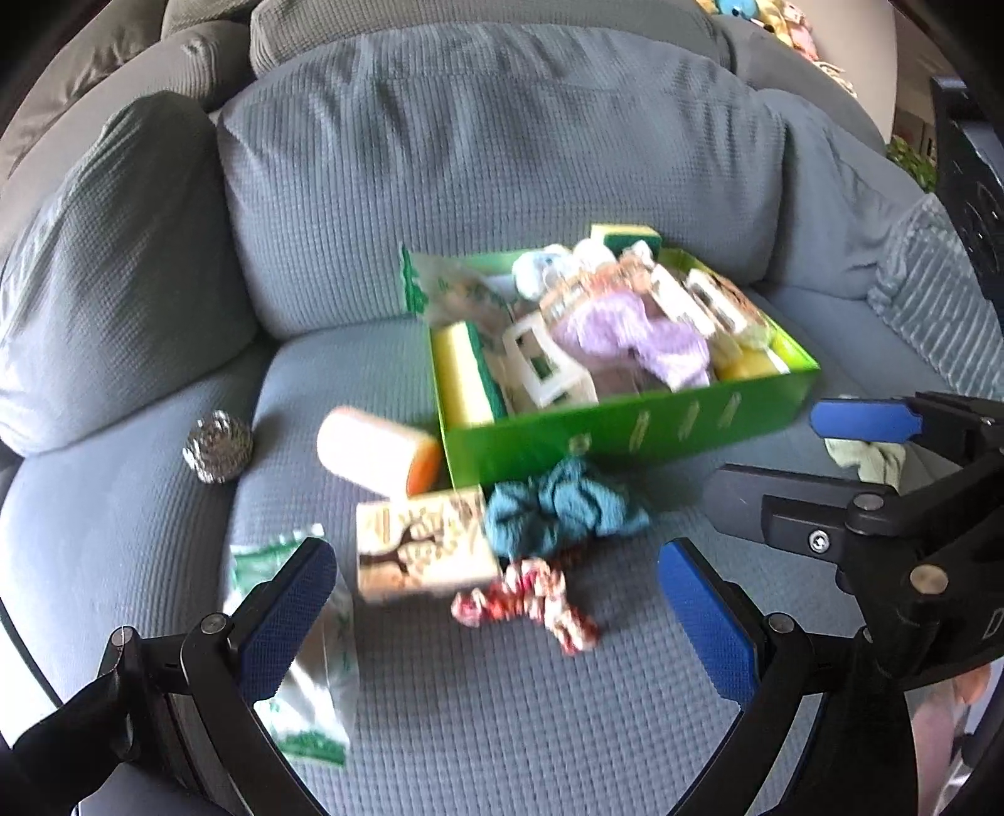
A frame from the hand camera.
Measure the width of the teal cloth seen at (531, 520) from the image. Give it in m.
around 0.039 meters
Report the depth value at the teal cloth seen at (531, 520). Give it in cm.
around 18.3 centimeters
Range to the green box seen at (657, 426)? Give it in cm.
around 21.2 centimeters
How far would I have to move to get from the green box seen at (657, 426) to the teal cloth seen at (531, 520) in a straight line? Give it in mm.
around 93 millimeters
